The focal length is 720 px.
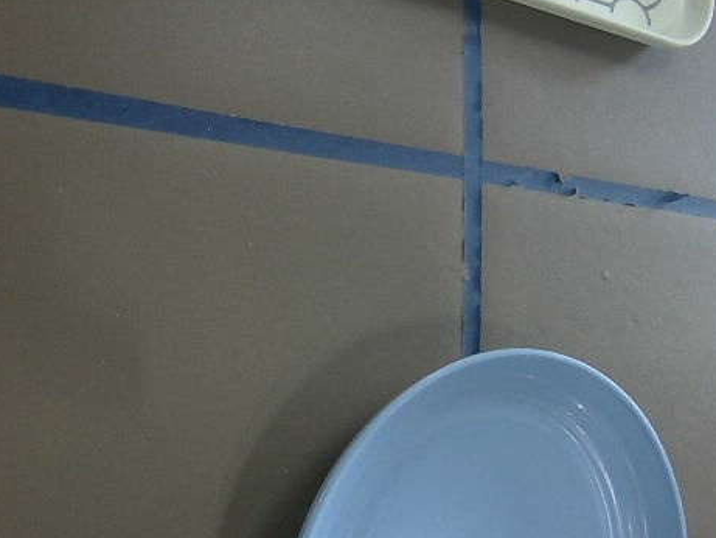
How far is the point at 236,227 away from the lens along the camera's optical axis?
0.256 m

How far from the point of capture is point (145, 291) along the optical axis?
24.0 centimetres

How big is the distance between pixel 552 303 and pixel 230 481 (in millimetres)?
163

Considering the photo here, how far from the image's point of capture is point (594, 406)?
1.007ft

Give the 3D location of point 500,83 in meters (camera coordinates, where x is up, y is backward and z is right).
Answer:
(0.081, -0.319, 0.063)

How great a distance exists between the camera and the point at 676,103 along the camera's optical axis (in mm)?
375

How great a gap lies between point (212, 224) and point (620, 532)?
0.758ft

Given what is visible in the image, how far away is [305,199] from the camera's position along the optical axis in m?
0.270

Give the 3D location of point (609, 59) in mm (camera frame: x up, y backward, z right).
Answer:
(102, -353, 123)

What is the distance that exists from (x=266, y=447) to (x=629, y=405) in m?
0.159

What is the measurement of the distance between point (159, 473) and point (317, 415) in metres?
0.059

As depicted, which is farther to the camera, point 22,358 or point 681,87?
point 681,87

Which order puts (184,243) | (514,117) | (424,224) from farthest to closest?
(514,117)
(424,224)
(184,243)

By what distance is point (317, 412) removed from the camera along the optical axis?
26.5 centimetres

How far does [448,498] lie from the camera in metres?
0.284

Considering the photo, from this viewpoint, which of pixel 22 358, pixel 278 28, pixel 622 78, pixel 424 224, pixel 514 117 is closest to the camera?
pixel 22 358

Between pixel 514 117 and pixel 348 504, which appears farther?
pixel 514 117

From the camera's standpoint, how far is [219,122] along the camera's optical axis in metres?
0.257

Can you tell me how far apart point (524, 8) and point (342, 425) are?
202mm

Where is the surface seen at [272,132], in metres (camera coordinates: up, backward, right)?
(0.049, -0.266, -0.031)

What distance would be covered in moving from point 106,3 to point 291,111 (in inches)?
2.72

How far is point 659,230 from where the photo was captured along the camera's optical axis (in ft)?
1.186

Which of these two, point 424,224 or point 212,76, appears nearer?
point 212,76
